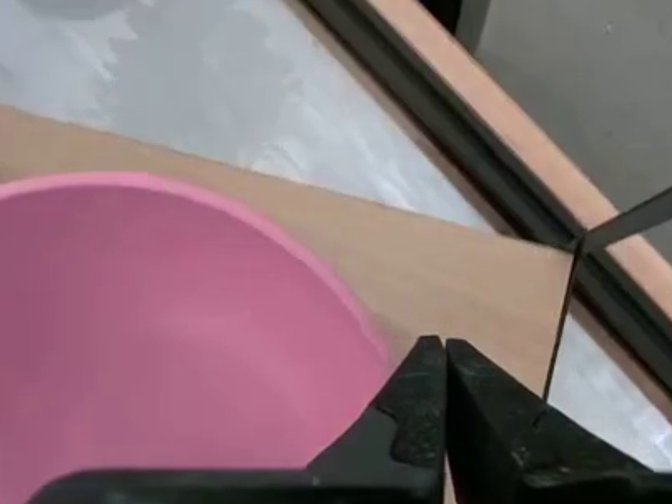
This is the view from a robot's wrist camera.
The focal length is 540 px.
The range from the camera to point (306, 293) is 5.3 inches.
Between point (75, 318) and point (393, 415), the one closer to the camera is point (393, 415).
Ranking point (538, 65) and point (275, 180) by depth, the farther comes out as point (538, 65).
